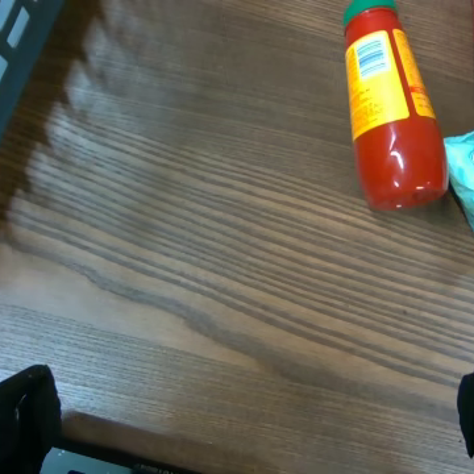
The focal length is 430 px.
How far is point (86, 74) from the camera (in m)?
0.339
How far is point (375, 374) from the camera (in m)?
0.328
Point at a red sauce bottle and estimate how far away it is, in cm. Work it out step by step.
Position in the image: (400, 152)
Endpoints: (351, 108), (426, 96)
Size in the image = √((426 - 351)² + (108 - 96)²) = 76 px
Physical size ≈ 5.1 cm
Depth = focal length · physical size / size in the image = 430 · 5.1 / 76 = 28.9 cm
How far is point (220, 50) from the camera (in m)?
0.344
